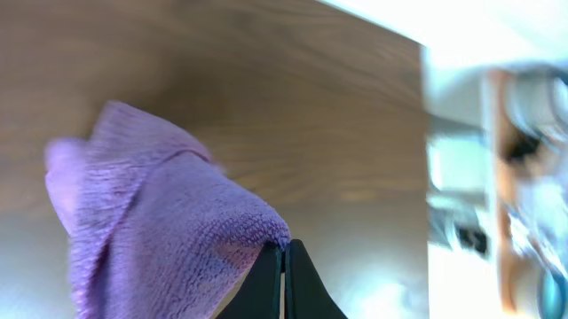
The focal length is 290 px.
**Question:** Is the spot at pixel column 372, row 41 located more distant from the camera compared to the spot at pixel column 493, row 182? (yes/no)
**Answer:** No.

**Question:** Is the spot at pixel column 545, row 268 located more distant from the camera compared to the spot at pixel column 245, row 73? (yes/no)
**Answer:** Yes.

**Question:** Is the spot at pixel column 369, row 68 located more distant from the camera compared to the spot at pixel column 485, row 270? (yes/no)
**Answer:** No.

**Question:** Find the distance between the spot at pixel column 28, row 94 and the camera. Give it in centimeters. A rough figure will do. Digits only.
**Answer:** 29

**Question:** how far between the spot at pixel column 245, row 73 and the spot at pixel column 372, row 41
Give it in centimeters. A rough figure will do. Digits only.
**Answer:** 29

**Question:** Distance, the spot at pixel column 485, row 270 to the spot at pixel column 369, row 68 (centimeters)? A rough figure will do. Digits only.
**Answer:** 64

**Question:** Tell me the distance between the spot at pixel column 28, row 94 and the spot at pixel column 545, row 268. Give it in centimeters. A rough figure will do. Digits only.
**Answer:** 116

